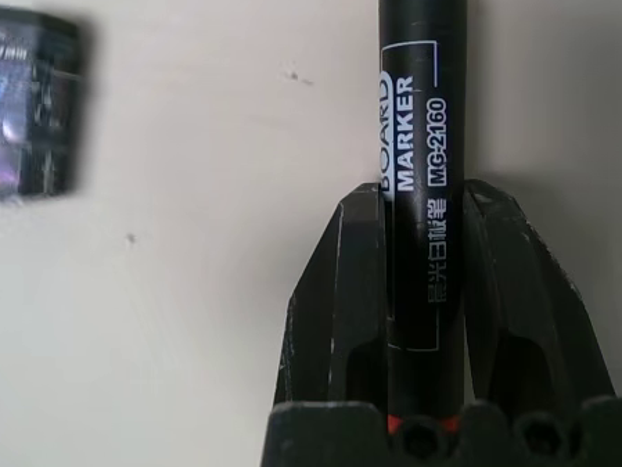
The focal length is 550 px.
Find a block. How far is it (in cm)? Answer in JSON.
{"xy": [20, 101], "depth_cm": 11.9}
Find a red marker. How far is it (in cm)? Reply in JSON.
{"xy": [421, 101], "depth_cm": 11.4}
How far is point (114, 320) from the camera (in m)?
0.13
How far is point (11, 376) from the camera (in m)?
0.13
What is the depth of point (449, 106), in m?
0.12
